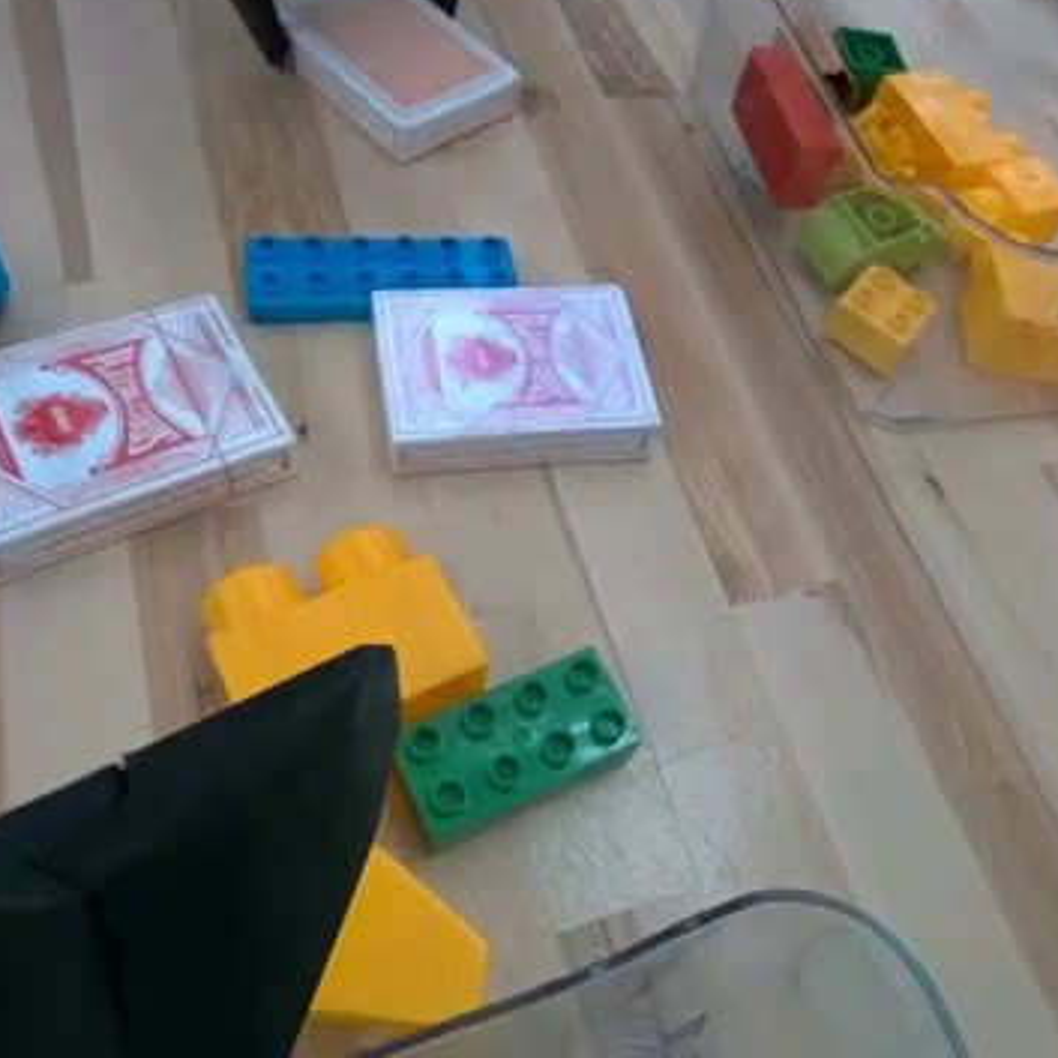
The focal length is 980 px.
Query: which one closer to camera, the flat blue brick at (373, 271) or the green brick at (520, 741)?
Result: the green brick
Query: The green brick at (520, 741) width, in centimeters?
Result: around 3.4 cm
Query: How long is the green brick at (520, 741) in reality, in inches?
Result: around 2.6 in
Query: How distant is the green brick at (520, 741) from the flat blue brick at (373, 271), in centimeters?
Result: around 18.6 cm
